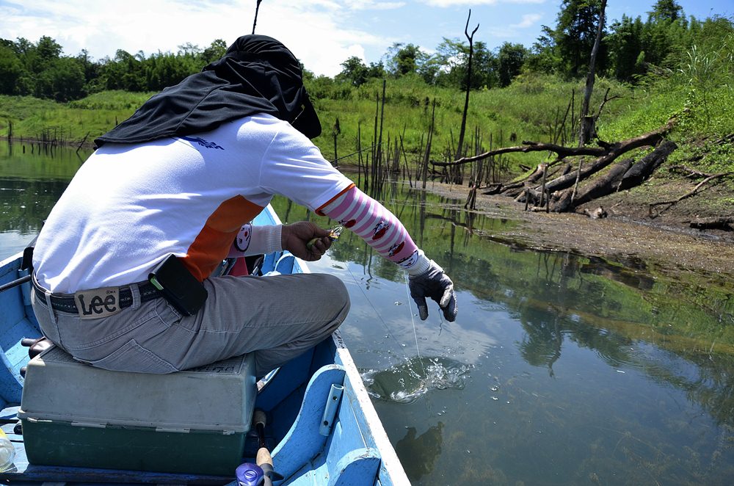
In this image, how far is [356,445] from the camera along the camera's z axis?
1.67 m

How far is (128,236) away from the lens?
1.50 m

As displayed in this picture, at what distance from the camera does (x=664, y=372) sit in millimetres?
3787

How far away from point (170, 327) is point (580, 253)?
261 inches

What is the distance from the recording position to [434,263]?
225cm

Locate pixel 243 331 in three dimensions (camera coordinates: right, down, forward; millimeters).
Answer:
(-400, 286, 1800)

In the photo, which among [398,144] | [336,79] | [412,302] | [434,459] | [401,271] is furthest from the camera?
[336,79]

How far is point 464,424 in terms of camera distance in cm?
302

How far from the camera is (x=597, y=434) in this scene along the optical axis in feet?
9.84

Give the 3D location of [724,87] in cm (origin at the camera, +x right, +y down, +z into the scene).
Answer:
(750, -326, 1170)

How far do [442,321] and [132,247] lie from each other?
3272mm

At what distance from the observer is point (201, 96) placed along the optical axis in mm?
1716

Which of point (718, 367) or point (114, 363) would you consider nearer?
point (114, 363)

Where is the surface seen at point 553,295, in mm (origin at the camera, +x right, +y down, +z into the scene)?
(1837, 516, 5477)

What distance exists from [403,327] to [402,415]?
1285 millimetres

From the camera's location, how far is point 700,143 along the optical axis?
10.8m

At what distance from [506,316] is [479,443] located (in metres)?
2.04

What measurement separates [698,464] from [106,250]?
114 inches

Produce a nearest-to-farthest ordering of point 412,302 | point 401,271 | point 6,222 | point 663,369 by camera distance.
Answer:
point 663,369, point 412,302, point 401,271, point 6,222

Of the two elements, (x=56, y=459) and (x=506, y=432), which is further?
(x=506, y=432)

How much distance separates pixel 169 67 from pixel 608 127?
39937 mm

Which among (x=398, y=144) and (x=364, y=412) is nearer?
(x=364, y=412)

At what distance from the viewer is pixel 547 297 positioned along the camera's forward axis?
539 cm
